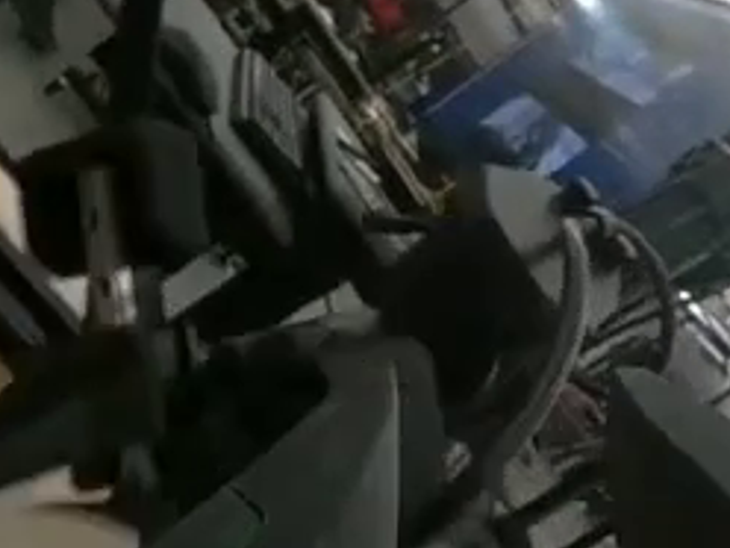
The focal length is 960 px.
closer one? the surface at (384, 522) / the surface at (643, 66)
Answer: The surface at (384, 522) is nearer the lens.
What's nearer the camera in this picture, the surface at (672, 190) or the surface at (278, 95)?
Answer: That would be the surface at (672, 190).
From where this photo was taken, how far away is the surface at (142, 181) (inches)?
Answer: It's about 11.3 in away.
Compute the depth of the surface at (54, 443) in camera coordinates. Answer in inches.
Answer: I'd estimate 10.1 in.
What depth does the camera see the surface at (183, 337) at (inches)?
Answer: Somewhere near 11.3 in.
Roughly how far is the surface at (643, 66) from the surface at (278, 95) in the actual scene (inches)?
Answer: I get 20.3 in.
